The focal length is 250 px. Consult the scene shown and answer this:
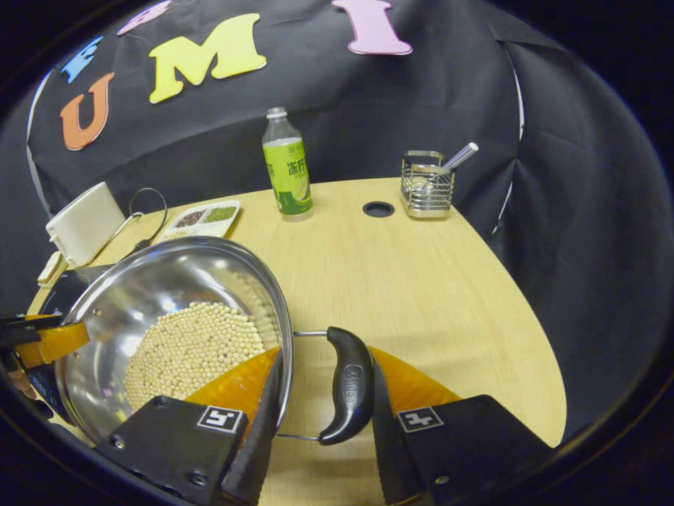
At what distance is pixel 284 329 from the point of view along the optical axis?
0.426 ft

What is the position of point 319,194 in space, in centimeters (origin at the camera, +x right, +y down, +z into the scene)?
(-3.4, -13.7, 48.3)

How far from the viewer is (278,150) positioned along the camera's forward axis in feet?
1.035

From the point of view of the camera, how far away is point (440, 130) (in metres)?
0.557

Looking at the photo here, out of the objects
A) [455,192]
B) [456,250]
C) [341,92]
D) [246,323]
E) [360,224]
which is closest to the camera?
[246,323]

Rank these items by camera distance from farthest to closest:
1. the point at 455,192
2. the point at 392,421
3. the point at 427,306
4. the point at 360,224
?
the point at 455,192, the point at 360,224, the point at 427,306, the point at 392,421

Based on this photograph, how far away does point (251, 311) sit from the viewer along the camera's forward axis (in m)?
0.201

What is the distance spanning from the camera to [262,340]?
18.3cm

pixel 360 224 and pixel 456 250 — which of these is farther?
pixel 360 224

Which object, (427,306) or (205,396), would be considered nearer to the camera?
(205,396)

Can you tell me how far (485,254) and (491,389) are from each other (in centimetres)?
20.7

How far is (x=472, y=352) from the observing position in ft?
0.598

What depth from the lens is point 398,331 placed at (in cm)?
21.4

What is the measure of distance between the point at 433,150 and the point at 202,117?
667 mm

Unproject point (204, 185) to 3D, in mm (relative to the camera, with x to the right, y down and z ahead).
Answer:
(-399, -239, 620)

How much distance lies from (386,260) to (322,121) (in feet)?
1.592

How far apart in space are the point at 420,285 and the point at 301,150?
277mm

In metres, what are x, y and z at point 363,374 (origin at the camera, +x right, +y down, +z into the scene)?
(0.014, 0.067, 0.103)

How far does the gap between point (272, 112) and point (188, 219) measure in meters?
0.301

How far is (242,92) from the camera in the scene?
1.516ft

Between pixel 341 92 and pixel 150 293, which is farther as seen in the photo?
pixel 341 92

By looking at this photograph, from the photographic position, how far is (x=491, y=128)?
20.61 inches

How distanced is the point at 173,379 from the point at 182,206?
52.4 centimetres
